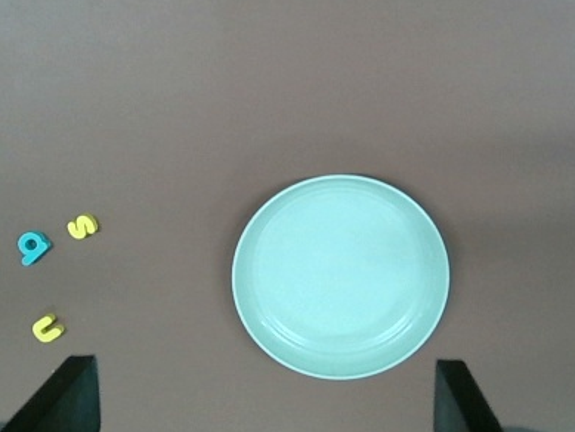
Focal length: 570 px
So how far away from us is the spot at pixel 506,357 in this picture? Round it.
Relative to the camera, the spot at pixel 506,357 sits at a depth of 57 cm.
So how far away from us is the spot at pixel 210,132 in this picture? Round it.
Relative to the camera, the spot at pixel 210,132 sits at a depth of 52 cm.
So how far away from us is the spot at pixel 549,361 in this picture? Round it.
Relative to the camera, the spot at pixel 549,361 sits at a depth of 56 cm.
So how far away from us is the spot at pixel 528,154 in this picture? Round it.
Relative to the camera, the spot at pixel 528,154 sits at a depth of 51 cm.
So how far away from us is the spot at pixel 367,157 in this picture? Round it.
Relative to the camera, the spot at pixel 367,157 sits at a depth of 52 cm.
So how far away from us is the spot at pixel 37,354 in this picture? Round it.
Relative to the camera, the spot at pixel 37,354 sits at a depth of 59 cm.
